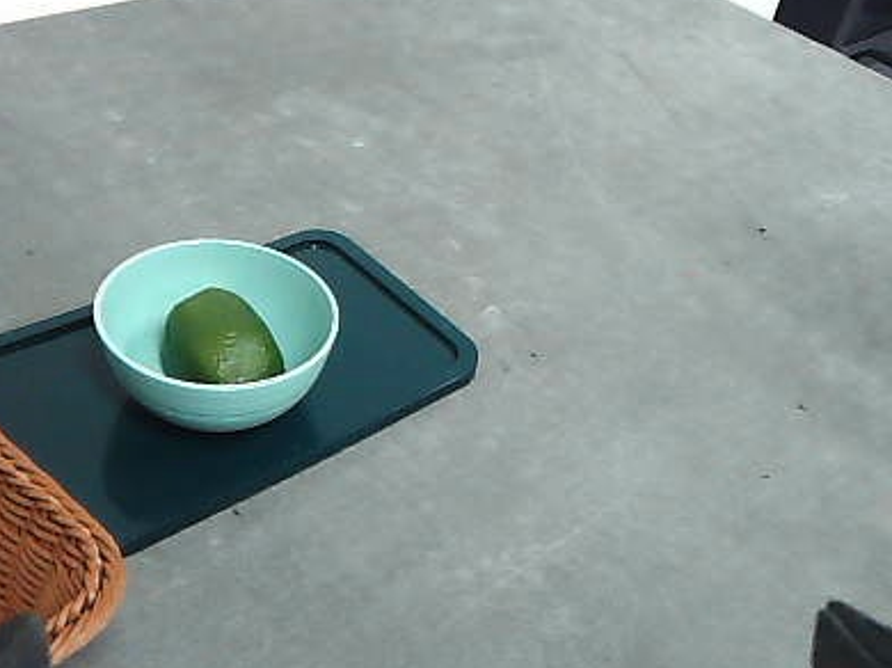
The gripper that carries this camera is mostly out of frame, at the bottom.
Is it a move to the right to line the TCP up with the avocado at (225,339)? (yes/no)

No

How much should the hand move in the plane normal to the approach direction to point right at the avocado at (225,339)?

Left 11.0 cm; down 9.3 cm

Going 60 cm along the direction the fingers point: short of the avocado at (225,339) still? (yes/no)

No

